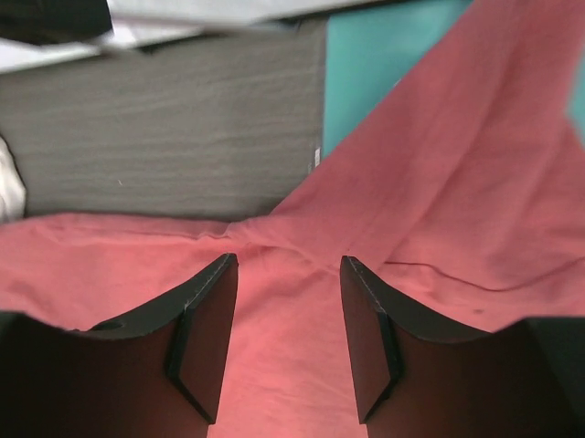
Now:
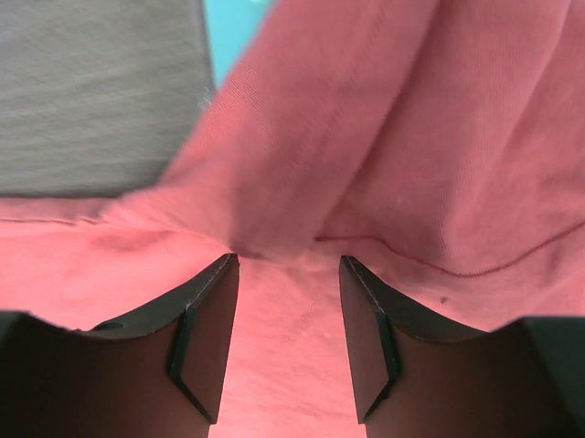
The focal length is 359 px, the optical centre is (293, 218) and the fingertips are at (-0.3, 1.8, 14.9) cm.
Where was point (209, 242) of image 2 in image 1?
[303, 258]
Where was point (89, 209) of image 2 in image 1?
[211, 228]
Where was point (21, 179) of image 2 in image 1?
[148, 202]
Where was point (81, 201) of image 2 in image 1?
[202, 222]
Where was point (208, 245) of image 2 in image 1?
[300, 261]
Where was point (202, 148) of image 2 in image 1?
[312, 190]
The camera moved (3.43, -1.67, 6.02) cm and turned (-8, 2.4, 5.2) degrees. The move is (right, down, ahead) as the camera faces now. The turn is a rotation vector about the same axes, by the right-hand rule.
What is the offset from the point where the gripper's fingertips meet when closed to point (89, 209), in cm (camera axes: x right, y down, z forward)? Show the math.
Same point in image 1: (211, 228)
Lens distortion: small
Without the rotation = (211, 228) rotated by (8, -2.4, -5.2) degrees = (194, 186)
Disparity in x = 194 - 89 = 105 px
Pixels from centre = 194 - 293 = -99 px
Depth = (focal length * move right - pixels from centre * move ahead) / disparity = (359 * 3.43 - (-99) * 6.02) / 105 = (1231.37 - (-595.98)) / 105 = 1827.35 / 105 = 17.4 cm
Right of the camera = (x - centre x) * depth / focal length = (89 - 293) * 17.4 / 359 = -9.9 cm
Down from the camera = (y - centre y) * depth / focal length = (209 - 218) * 17.4 / 359 = -0.4 cm
From the fingertips = (right, down, depth) - fingertips = (-9.9, -0.4, 17.4) - (-0.3, 1.8, 14.9) = (-9.6, -2.2, 2.5) cm
Between the fingers? no
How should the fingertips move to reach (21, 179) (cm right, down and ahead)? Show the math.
Same point in image 1: (148, 202)
Lens distortion: small
Without the rotation = (148, 202) rotated by (8, -2.4, -5.2) degrees = (125, 165)
Disparity in x = 125 - 21 = 104 px
Pixels from centre = 125 - 293 = -168 px
Depth = (focal length * move right - pixels from centre * move ahead) / disparity = (359 * 3.43 - (-168) * 6.02) / 104 = (1231.37 - (-1011.36)) / 104 = 2242.73 / 104 = 21.6 cm
Right of the camera: about -16.6 cm
Down from the camera: about -2.4 cm
From the fingertips = (right, down, depth) - fingertips = (-16.6, -2.4, 21.6) - (-0.3, 1.8, 14.9) = (-16.3, -4.2, 6.7) cm
Between the fingers? no
